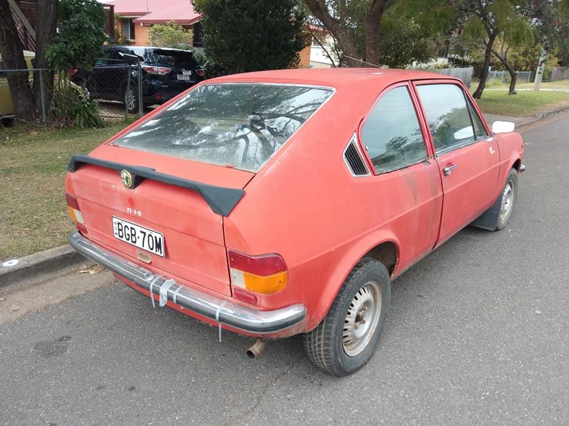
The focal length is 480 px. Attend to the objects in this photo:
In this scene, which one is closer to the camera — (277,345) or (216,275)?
(216,275)

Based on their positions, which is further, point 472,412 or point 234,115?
point 234,115

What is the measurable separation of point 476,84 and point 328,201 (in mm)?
29432

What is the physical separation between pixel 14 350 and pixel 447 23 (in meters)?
11.4

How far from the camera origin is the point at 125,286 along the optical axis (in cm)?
372

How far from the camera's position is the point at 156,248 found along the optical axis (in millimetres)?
2545

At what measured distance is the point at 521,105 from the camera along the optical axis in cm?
1736

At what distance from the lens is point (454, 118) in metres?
3.80

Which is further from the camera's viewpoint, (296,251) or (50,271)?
(50,271)

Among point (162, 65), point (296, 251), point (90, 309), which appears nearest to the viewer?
point (296, 251)

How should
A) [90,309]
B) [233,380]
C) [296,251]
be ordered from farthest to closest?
1. [90,309]
2. [233,380]
3. [296,251]

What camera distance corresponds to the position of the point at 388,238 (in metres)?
2.74

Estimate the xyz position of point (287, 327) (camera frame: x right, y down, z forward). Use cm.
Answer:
(1, 54, 222)

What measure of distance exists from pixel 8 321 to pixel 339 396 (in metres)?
2.28

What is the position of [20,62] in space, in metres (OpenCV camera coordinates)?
(-4.85, -2.76, 8.82)

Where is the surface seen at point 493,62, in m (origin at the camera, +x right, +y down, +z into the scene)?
(15.67, -11.31, 35.58)

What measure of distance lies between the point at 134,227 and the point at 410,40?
16244mm

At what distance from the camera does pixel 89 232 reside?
9.88 ft

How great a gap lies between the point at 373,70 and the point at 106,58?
10.2 metres

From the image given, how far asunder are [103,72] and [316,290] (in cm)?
1125

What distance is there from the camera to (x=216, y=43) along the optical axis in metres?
12.0

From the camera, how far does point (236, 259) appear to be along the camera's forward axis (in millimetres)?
2180

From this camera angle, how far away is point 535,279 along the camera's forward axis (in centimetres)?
400
